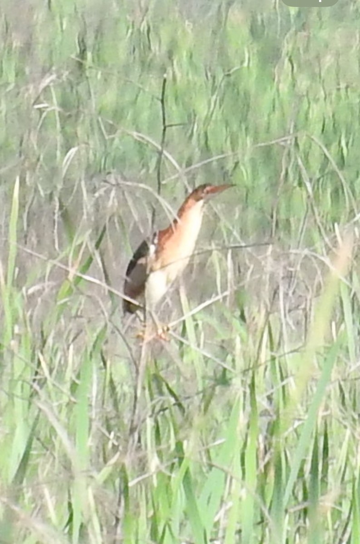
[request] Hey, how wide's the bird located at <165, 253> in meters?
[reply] approximately 0.08m
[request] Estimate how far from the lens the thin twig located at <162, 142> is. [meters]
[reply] approximately 1.92m
